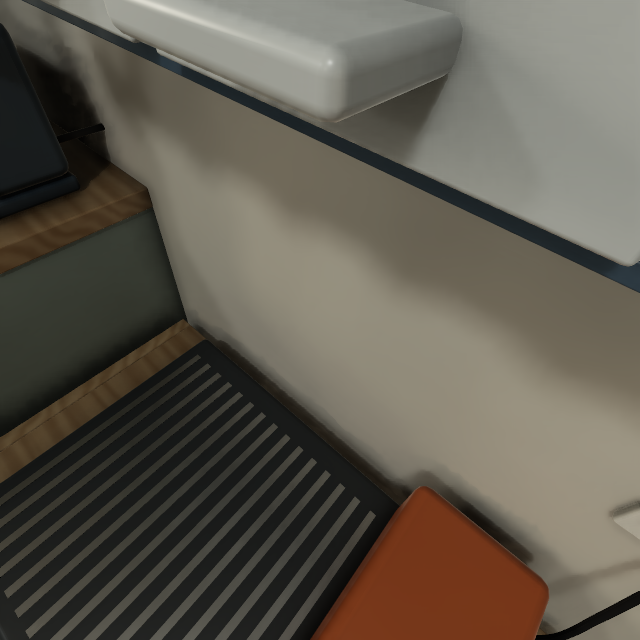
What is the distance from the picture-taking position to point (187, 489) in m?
0.422

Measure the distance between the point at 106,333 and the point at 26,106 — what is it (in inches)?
11.70

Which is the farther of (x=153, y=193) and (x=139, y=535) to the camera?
(x=153, y=193)

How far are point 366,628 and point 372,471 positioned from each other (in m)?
0.232

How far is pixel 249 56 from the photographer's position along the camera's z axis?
34mm

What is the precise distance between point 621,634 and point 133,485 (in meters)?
0.501

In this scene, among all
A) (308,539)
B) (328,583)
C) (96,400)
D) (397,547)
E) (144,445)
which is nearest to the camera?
(397,547)

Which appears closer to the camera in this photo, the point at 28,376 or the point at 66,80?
the point at 66,80

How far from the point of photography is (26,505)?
400 millimetres

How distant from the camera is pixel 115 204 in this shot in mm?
456

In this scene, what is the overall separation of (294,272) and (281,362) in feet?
0.586

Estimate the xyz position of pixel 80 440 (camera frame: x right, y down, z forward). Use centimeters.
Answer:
(-28.7, 14.4, 44.8)

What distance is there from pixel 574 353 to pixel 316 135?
21.8 cm

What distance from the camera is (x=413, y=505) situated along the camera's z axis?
34.3 centimetres

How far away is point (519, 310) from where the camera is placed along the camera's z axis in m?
0.226

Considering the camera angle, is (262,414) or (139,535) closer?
(139,535)

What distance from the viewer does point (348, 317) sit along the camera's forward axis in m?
0.347

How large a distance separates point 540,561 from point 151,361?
0.539 metres

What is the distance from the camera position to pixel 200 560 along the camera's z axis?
380 millimetres

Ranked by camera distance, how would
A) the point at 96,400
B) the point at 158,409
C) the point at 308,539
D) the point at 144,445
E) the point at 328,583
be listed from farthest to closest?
the point at 96,400, the point at 158,409, the point at 144,445, the point at 308,539, the point at 328,583

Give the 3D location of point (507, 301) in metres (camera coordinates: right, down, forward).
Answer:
(0.115, -0.011, 0.228)

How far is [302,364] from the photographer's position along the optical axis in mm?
468

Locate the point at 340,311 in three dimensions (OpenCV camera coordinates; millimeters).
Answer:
(19, -8, 350)
